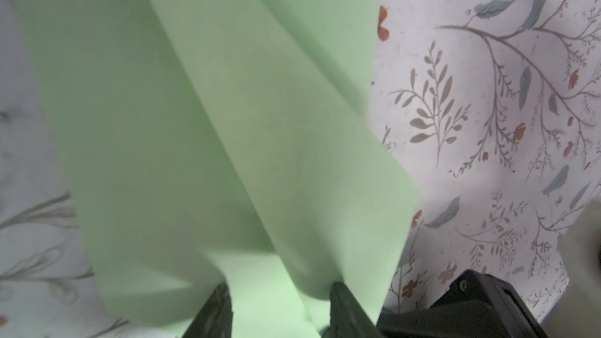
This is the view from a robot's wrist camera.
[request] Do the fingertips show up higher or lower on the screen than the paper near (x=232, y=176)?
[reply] Lower
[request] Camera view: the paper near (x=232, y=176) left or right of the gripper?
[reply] Left
